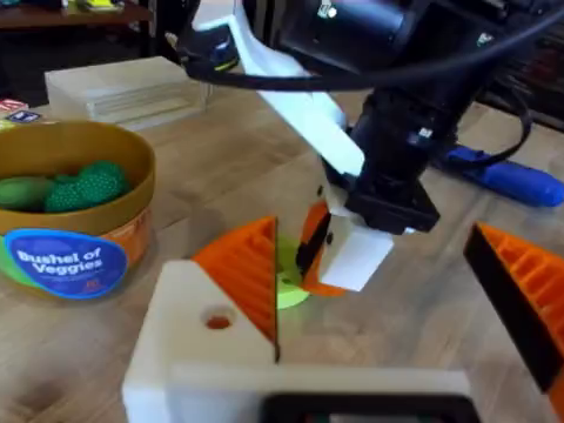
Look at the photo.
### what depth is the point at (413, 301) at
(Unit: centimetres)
40.3

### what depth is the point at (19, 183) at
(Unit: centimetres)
32.4

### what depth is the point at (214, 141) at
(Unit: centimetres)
59.7

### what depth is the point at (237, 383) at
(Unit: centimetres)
9.2

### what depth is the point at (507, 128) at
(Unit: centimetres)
81.5

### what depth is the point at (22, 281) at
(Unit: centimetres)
31.6

